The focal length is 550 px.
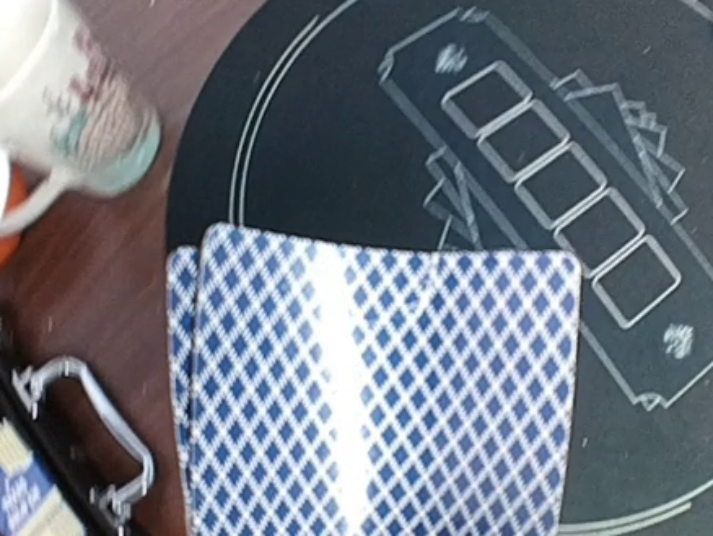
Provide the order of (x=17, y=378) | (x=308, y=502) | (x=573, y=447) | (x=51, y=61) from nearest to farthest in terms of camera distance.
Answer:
(x=308, y=502) → (x=51, y=61) → (x=573, y=447) → (x=17, y=378)

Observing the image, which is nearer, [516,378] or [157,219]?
[516,378]

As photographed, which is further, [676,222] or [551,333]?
[676,222]

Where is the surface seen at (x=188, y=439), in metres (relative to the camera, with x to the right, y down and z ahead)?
(-0.023, 0.023, 0.068)

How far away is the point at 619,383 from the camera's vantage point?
0.885 feet

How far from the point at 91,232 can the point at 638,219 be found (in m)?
0.351

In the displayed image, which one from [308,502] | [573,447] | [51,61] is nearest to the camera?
[308,502]

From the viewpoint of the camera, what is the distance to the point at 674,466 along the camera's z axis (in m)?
0.253

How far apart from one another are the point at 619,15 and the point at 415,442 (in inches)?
14.34

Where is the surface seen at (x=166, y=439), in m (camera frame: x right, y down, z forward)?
(-0.114, 0.102, 0.305)

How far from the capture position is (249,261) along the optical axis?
0.071m

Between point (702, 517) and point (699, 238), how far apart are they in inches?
6.38

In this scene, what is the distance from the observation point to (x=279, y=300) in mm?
71

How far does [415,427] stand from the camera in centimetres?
6.9

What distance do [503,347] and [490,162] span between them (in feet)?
0.844

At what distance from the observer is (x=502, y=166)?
309 mm

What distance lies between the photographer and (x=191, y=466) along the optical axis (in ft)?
0.220

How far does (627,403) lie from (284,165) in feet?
0.800

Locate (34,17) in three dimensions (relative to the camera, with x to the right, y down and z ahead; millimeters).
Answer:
(-185, -144, 255)

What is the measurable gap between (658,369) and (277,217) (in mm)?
237

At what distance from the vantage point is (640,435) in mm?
261

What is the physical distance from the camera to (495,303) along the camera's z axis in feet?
0.236
